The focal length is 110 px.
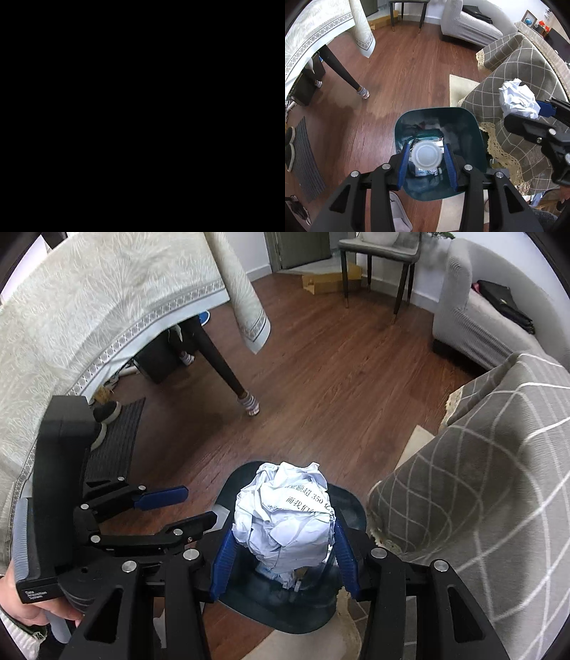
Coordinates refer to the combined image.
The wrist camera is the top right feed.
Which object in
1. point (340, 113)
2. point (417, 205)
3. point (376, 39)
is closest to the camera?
point (417, 205)

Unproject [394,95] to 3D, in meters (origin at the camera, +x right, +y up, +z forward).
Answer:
(-0.182, 0.127, 0.595)

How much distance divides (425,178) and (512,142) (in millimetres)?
398

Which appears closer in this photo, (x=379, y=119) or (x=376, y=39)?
(x=379, y=119)

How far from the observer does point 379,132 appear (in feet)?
1.66

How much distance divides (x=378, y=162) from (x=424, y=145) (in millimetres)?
433

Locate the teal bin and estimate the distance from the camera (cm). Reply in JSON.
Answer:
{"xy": [479, 136], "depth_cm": 27.3}

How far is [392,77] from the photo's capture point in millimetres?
642

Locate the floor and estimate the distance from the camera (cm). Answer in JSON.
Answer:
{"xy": [400, 75], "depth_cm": 65.6}

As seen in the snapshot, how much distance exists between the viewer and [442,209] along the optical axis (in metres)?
0.40

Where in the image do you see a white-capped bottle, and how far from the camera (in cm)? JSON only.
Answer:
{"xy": [426, 155], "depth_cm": 12.2}

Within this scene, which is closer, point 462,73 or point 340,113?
point 340,113

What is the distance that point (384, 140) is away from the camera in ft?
1.63

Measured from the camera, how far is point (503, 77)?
0.605ft

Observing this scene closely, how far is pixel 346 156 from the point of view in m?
0.43

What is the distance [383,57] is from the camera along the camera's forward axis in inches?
27.87

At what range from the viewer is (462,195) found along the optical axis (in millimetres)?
437

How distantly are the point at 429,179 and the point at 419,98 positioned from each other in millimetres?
428

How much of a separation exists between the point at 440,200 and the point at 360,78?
2.830 ft

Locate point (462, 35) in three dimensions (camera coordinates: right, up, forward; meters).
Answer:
(0.336, 0.770, 0.768)
